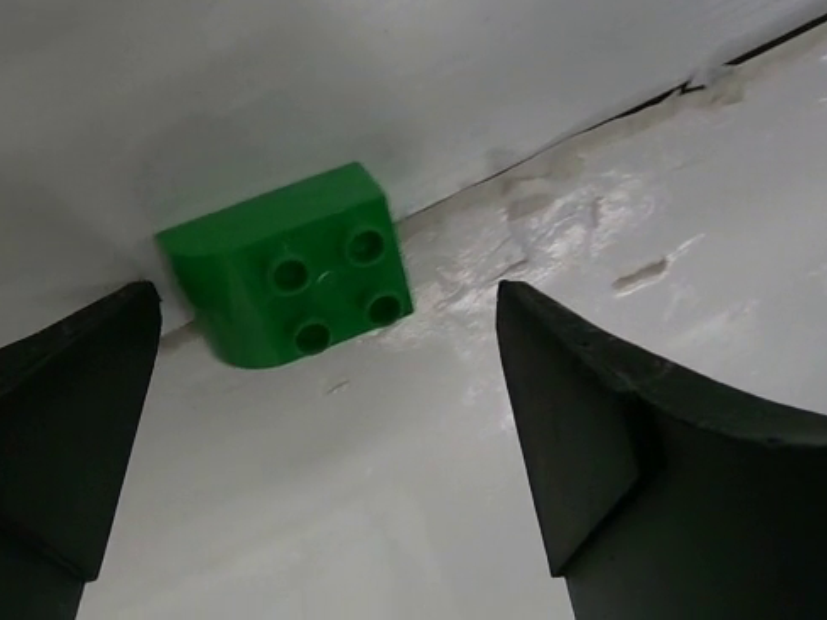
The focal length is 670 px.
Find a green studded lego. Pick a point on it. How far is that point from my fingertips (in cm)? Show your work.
Where the fingertips would meet: at (322, 295), depth ≈ 14.9 cm
Green studded lego: at (294, 271), depth ≈ 13.3 cm
Forward = object depth − fingertip depth = 13.3 − 14.9 = -1.6 cm
Right of the fingertips ≈ -0.5 cm
Down from the fingertips ≈ -0.6 cm
Distance = √(forward² + right² + down²) = √((-1.6)² + (-0.5)² + (-0.6)²) = 1.8 cm
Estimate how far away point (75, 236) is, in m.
0.136
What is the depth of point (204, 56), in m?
0.125
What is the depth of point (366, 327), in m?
0.144
